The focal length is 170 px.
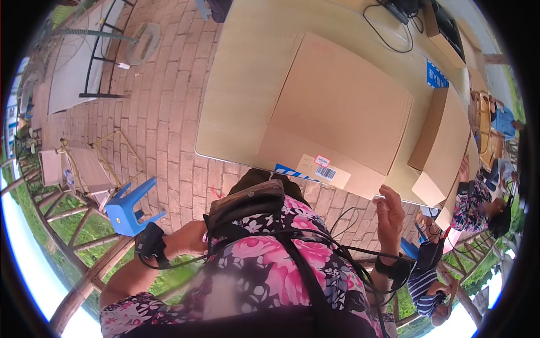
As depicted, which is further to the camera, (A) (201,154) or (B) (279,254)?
(A) (201,154)

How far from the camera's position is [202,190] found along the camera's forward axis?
4.385 feet

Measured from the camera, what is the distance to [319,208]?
4.447ft

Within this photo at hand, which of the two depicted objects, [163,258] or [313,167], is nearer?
[163,258]

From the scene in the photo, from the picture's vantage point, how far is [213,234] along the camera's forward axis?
0.344 m

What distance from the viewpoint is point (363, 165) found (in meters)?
0.398

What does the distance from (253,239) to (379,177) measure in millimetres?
384

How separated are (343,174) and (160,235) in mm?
435

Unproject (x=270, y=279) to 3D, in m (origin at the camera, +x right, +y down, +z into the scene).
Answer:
(0.005, 0.127, 0.168)

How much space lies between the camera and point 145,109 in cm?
118.0

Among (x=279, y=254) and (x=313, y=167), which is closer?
(x=279, y=254)

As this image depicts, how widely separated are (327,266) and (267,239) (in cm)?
9.8

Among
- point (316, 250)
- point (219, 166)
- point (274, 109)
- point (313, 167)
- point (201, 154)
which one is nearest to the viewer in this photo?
point (316, 250)

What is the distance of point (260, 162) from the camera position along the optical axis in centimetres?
46.2

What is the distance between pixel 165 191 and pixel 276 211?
1412mm

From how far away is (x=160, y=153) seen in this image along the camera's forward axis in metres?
1.290

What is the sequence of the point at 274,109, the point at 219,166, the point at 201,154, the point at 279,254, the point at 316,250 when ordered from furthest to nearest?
the point at 219,166, the point at 201,154, the point at 274,109, the point at 316,250, the point at 279,254

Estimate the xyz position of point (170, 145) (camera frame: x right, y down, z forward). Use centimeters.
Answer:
(-78.6, -18.5, 126.7)

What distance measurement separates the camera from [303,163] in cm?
41.5

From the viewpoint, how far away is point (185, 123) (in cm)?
121.2

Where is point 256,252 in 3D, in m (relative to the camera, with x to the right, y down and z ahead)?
(-0.013, 0.113, 0.211)

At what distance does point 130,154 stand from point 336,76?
1774 mm

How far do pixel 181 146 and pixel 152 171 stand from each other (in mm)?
419
